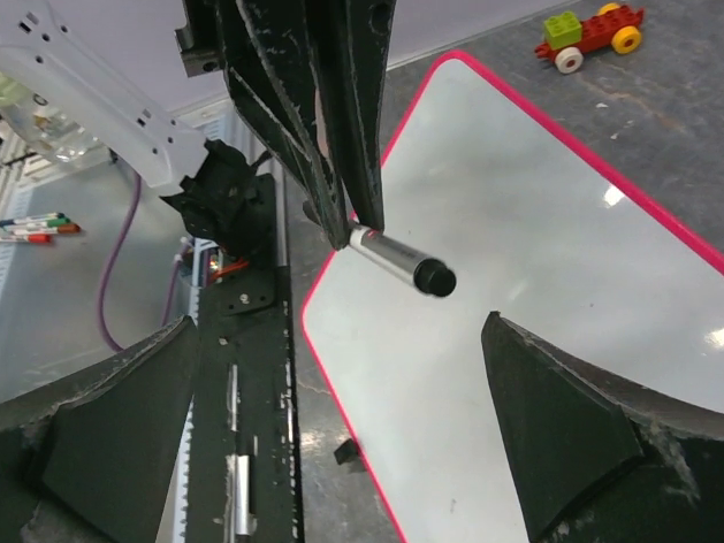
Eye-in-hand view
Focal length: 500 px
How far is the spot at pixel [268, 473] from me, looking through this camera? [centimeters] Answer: 46.9
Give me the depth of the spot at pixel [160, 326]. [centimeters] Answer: 59.6
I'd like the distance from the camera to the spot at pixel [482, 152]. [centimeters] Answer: 32.6
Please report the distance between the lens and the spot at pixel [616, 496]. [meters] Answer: 0.077
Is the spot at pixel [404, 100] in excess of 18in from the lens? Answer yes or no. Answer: yes
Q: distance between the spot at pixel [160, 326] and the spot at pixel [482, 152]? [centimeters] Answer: 44.5
